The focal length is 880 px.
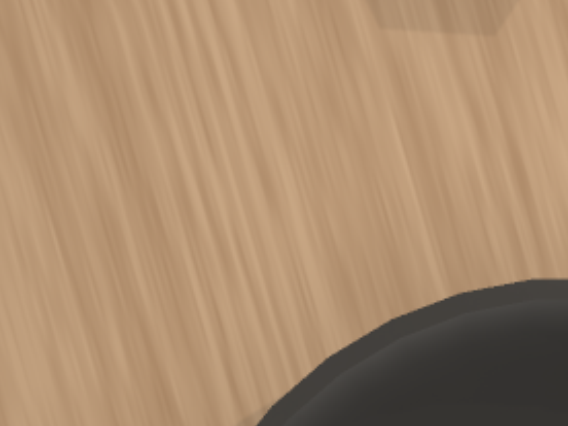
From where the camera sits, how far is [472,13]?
173 mm

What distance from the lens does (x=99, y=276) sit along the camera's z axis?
0.583 feet

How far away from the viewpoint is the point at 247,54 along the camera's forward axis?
17.9 centimetres

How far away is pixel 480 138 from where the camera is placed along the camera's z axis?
0.170 meters

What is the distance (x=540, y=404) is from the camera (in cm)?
15.3

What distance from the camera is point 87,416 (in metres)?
0.175

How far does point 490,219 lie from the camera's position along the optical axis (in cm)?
16.8
